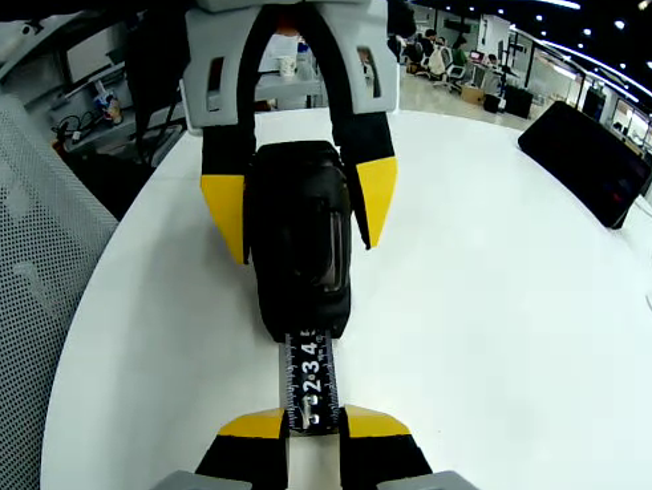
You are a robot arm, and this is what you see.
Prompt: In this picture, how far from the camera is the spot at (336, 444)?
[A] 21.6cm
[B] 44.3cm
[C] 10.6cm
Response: [C] 10.6cm

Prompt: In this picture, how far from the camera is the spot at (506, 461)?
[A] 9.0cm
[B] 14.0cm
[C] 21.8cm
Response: [A] 9.0cm

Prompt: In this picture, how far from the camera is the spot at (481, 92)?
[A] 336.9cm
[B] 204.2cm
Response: [A] 336.9cm

